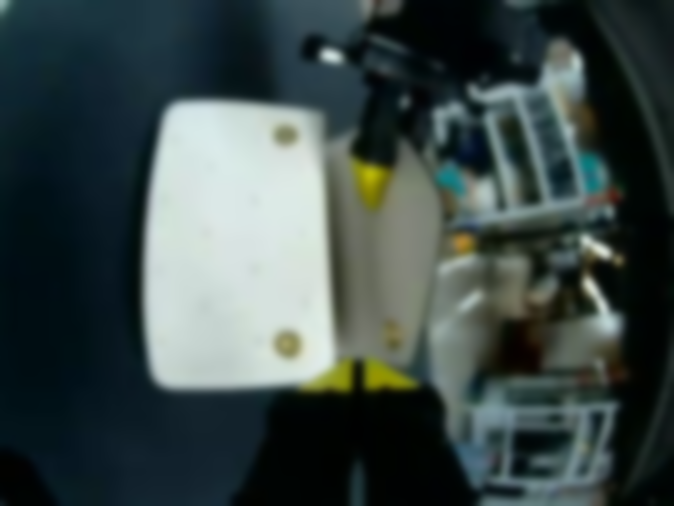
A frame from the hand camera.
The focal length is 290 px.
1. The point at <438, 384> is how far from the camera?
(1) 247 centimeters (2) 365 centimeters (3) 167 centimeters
1
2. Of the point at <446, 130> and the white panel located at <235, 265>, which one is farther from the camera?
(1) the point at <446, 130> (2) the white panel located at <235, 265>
1
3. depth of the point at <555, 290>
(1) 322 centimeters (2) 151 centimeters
1
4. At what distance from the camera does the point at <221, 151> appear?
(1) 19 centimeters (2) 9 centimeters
1
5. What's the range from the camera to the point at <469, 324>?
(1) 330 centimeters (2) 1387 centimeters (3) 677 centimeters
1
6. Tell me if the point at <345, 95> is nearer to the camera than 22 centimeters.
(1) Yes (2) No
2
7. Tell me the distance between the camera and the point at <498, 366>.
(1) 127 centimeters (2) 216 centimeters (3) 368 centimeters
3
